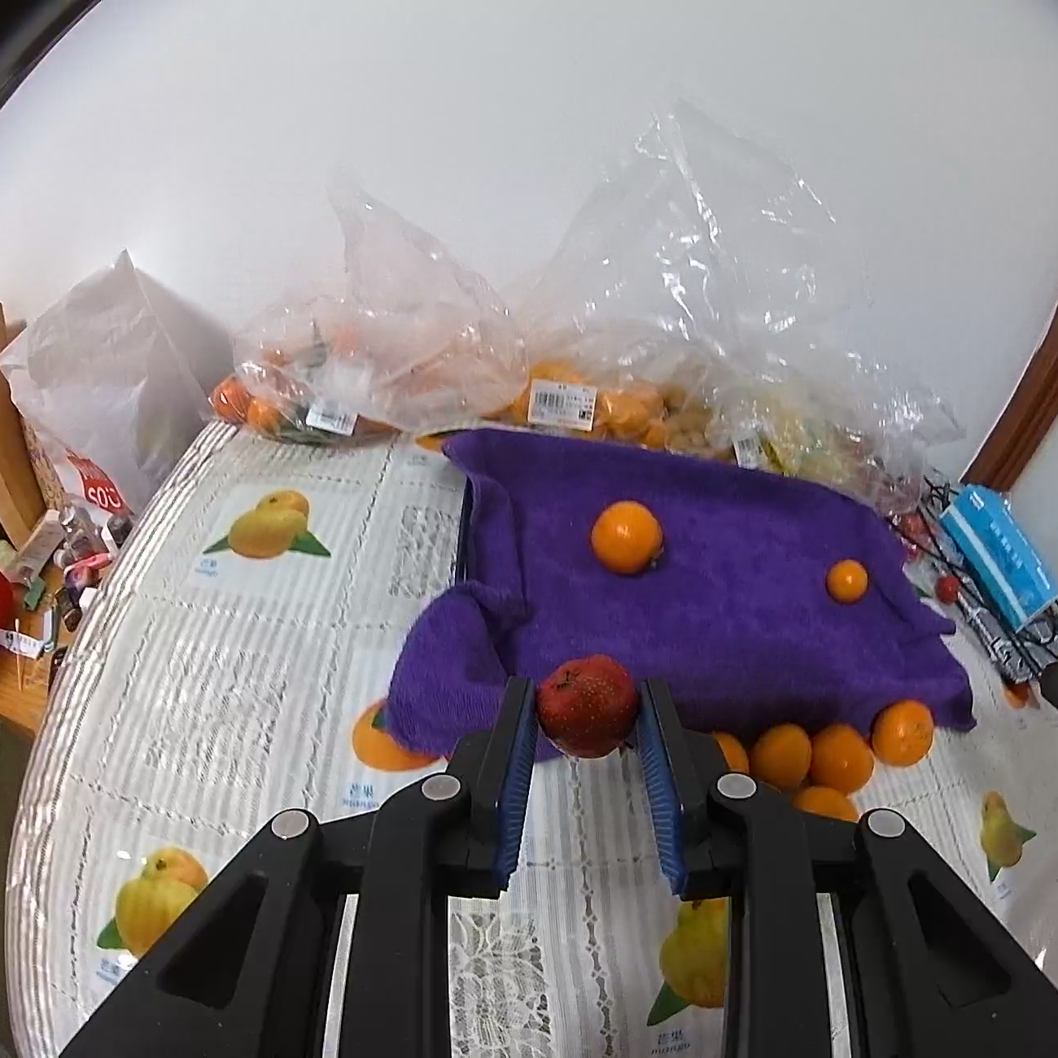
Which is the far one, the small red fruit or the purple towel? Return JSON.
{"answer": "purple towel"}
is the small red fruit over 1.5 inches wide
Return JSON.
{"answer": false}
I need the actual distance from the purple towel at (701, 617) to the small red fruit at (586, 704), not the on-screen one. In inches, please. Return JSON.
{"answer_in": 8.1}
